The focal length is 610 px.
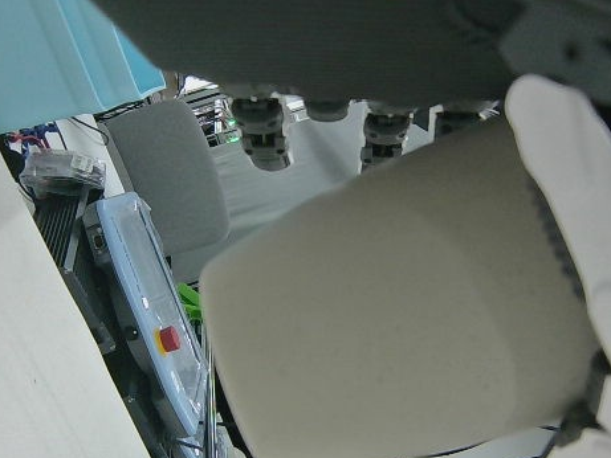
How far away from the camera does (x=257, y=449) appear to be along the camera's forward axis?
0.389 feet

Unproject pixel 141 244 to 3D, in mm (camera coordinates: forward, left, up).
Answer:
(775, 206, -19)

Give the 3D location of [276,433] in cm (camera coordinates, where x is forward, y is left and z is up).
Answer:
(11.7, 0.6, -3.9)

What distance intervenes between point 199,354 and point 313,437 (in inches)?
32.93

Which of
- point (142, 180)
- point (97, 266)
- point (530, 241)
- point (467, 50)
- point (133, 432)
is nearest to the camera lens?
point (467, 50)

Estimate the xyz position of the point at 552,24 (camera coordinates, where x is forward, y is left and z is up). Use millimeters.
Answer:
(65, -26, 22)

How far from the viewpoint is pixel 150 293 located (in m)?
0.738

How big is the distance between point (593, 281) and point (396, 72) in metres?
0.040

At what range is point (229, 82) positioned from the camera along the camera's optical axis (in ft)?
0.317

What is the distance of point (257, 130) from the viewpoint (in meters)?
0.172

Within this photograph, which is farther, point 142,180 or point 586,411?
point 142,180

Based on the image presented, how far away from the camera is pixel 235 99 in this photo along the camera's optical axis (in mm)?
157

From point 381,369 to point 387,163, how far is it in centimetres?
4.2

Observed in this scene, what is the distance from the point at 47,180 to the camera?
2.365 ft

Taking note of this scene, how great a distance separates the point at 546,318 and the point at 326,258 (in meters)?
0.040

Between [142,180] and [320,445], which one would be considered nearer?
[320,445]

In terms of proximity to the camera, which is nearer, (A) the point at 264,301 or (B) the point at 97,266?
(A) the point at 264,301

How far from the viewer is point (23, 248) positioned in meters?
0.482

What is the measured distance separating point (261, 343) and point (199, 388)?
763mm

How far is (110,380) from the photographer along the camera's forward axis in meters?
0.569

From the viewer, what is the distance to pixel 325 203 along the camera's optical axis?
4.86 inches

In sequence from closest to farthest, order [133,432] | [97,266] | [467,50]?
[467,50] → [133,432] → [97,266]
